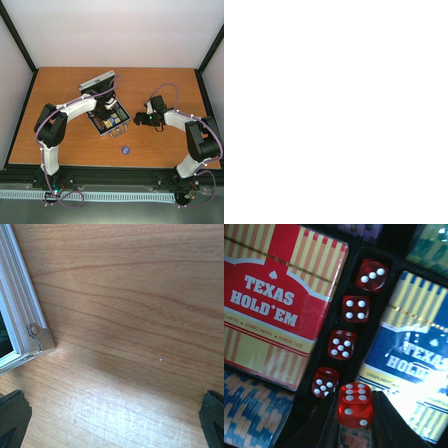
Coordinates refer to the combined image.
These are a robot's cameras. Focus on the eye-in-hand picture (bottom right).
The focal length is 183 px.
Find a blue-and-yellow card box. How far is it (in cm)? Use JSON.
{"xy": [431, 359], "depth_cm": 10.5}
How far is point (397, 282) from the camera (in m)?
0.099
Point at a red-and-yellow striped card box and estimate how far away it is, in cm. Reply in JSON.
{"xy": [268, 303], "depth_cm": 10.2}
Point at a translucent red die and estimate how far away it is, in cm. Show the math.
Pixel: (355, 405)
Edges: (354, 428), (355, 383)
Apparent size = sqrt((355 - 354)^2 + (428 - 383)^2) = 45 px
True size: about 2.2 cm
Distance = focal length * true size / apparent size = 183 * 2.2 / 45 = 8.9 cm
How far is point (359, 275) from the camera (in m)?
0.103
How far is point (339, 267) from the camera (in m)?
0.098
